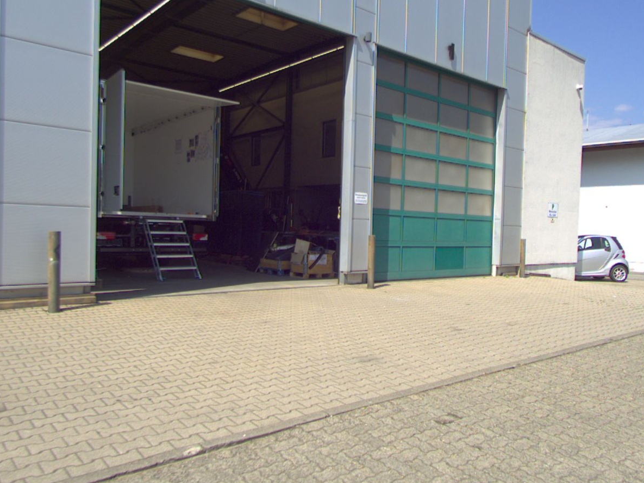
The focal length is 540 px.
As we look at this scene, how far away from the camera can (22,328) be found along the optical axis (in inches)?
239

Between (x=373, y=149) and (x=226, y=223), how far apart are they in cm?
583

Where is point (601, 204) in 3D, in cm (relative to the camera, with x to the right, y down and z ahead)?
(1264, -161, 2400)

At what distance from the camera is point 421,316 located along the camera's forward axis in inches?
309

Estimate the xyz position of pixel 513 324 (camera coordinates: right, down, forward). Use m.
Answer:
(2.74, 1.14, 7.62)

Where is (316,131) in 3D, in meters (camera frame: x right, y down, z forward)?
(-0.20, -4.24, 21.67)

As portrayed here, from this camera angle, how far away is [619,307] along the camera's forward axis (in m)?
9.80

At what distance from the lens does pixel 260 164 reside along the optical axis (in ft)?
81.5

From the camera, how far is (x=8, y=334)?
579cm

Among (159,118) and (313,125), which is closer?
(159,118)

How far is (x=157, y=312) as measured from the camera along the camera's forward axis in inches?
284

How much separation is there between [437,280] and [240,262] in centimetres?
558

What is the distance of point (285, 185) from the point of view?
22.9 meters

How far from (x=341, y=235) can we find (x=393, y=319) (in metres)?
3.38

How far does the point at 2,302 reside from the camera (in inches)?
272

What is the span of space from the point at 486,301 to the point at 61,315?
22.7 ft

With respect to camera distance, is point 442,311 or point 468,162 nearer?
point 442,311

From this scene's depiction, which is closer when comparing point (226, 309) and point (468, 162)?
point (226, 309)

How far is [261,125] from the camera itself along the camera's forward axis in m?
24.8

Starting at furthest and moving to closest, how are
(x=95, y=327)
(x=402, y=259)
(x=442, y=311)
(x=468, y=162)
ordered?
(x=468, y=162), (x=402, y=259), (x=442, y=311), (x=95, y=327)

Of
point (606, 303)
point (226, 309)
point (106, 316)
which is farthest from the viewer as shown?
point (606, 303)

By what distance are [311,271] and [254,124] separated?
49.0 ft

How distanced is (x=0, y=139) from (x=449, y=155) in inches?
365
